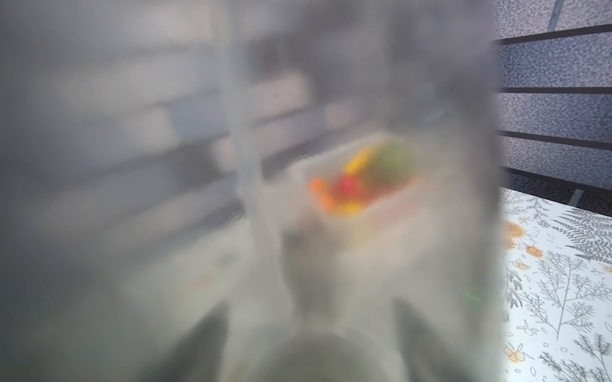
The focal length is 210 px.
<question>Estimate the distance between the camera and the spot at (516, 31).</question>
<answer>44.1cm</answer>
<question>Camera-to-spot at (537, 17) range?</question>
<answer>41.2cm</answer>
<question>What depth would a depth sensor at the camera report for the spot at (532, 327)?</question>
<answer>26.4cm</answer>
<question>Say the depth of the spot at (514, 296).</question>
<answer>29.6cm</answer>
